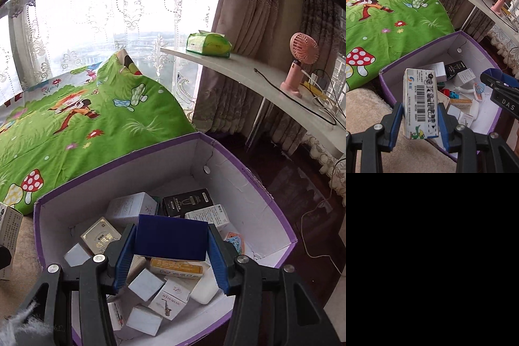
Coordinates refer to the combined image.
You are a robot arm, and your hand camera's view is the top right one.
Can I get the width of the white carton at [420, 102] in mm?
=> 35
Find the distance between the white carton at [420, 102] and the camera. Answer in mm.
=> 110
